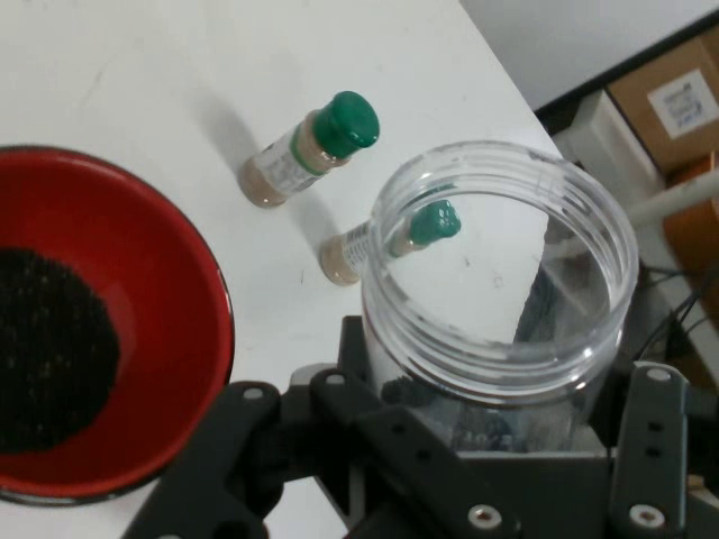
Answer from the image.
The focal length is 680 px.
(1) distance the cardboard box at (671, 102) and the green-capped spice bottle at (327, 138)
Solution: 1027 mm
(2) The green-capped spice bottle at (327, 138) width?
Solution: 33 mm
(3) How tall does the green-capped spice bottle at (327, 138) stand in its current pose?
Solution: 101 mm
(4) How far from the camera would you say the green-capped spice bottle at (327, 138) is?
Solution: 400 mm
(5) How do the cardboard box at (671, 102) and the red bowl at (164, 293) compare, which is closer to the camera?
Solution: the red bowl
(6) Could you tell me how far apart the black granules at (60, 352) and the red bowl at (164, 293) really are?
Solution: 56 mm
